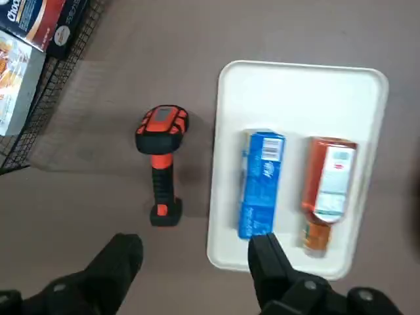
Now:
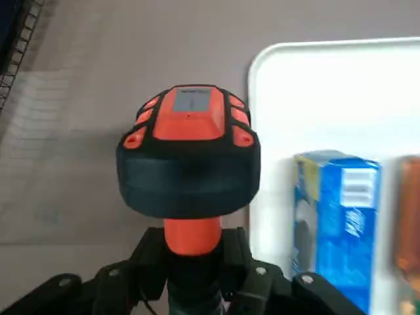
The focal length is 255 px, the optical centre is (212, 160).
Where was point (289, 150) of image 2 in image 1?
[243, 126]
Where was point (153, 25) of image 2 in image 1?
[164, 39]
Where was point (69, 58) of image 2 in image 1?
[109, 54]
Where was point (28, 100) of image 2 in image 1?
[80, 79]
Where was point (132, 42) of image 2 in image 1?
[150, 49]
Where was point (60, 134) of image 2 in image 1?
[98, 102]
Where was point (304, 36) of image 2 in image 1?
[256, 56]
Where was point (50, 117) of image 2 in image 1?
[93, 91]
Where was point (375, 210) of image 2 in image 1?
[279, 163]
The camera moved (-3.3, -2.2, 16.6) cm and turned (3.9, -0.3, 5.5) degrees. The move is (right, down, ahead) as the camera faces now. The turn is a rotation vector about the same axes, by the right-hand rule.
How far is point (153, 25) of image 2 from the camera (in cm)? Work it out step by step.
In image 1: (164, 39)
Lens distortion: small
Without the rotation = (164, 39) rotated by (-3.9, 0.3, -5.5) degrees = (157, 65)
Disparity in y = 65 - 25 = 40 px
Pixels from centre = 65 - 160 = -95 px
Depth = (focal length · move down - pixels from centre · move ahead) / disparity = (255 · (-2.2) - (-95) · 16.6) / 40 = (-561 - (-1577)) / 40 = 1016 / 40 = 25.4 cm
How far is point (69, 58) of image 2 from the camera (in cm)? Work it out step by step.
In image 1: (109, 54)
Lens distortion: small
Without the rotation = (109, 54) rotated by (-3.9, 0.3, -5.5) degrees = (104, 84)
Disparity in x = 104 - 69 = 35 px
Pixels from centre = 104 - 212 = -108 px
Depth = (focal length · move right - pixels from centre · move ahead) / disparity = (255 · (-3.3) - (-108) · 16.6) / 35 = (-841.5 - (-1792.8)) / 35 = 951.3 / 35 = 27.2 cm
